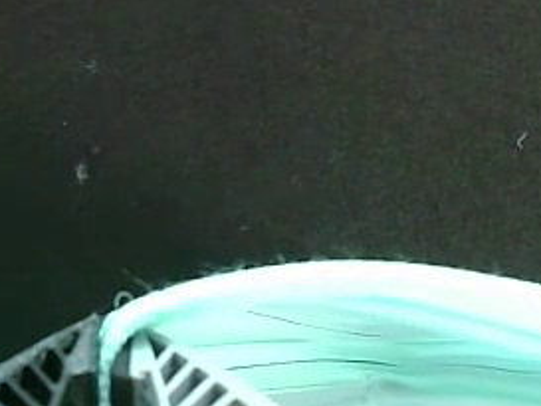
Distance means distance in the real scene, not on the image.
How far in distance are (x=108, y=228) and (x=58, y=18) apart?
0.247 feet

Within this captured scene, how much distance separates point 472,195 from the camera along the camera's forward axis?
0.328 metres

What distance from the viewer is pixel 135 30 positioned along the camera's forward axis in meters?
0.311

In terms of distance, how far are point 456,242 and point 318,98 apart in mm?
70

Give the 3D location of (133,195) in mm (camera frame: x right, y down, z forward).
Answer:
(-46, -3, 300)

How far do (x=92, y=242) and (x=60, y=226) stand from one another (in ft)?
0.039

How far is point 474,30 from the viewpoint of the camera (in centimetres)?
33.9

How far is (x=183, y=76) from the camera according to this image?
1.022 ft

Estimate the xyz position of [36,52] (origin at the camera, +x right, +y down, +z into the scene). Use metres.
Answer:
(-0.080, -0.052, 0.302)

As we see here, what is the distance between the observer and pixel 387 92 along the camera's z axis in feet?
1.074

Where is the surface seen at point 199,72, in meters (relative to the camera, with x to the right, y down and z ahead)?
(-0.025, -0.046, 0.313)

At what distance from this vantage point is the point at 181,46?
0.314 meters

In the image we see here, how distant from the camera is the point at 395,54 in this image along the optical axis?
33.1 centimetres

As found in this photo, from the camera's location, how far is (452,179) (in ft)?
1.073

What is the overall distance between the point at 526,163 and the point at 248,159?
100 millimetres

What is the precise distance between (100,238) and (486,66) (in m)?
0.153

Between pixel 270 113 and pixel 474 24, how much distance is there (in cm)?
8.4

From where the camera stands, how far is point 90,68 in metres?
0.305
